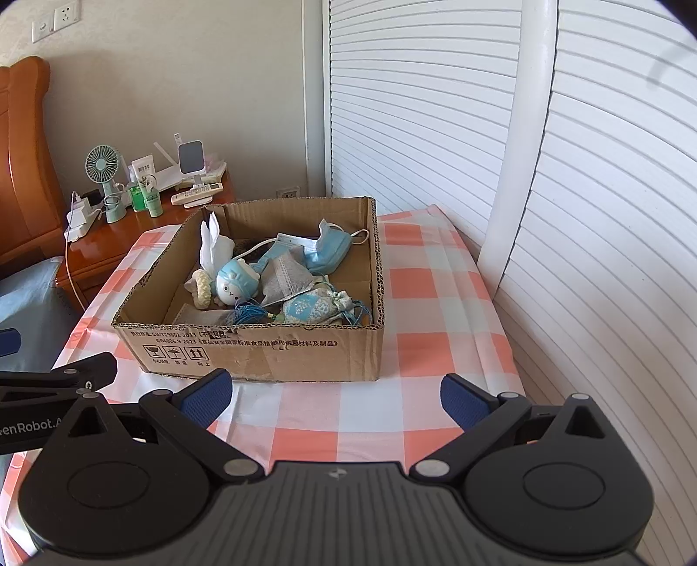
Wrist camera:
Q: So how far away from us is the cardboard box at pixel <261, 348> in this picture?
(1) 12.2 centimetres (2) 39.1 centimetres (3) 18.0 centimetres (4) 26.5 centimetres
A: 4
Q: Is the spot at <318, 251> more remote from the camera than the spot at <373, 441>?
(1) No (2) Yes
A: 2
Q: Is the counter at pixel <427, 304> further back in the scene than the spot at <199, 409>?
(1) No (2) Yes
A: 2
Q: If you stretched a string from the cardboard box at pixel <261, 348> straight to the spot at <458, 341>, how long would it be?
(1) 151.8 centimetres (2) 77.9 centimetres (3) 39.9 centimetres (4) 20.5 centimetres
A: 4
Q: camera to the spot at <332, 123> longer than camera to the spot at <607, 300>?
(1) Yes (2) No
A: 1
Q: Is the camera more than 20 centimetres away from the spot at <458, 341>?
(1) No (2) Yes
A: 2
